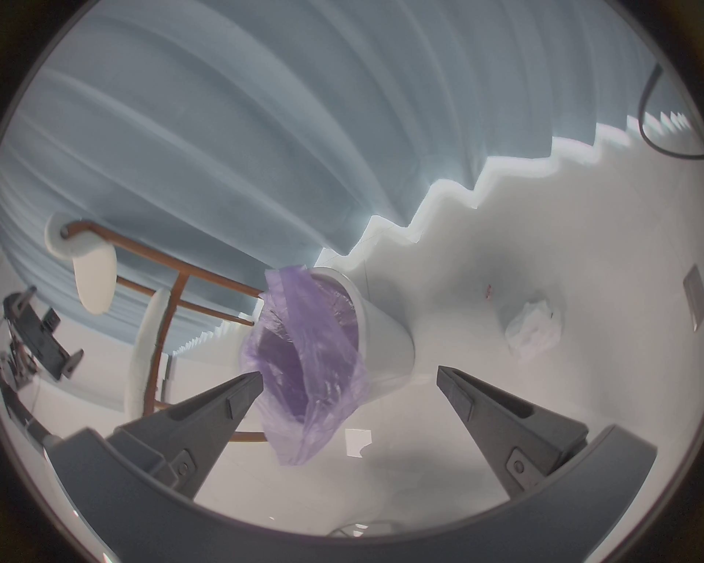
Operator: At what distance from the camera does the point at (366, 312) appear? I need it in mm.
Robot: Along the camera's viewing axis, the point at (366, 312) is 227 mm out.
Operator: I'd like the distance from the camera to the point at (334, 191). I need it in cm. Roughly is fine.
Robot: The point at (334, 191) is at a depth of 45 cm.
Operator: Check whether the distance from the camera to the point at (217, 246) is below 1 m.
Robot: yes
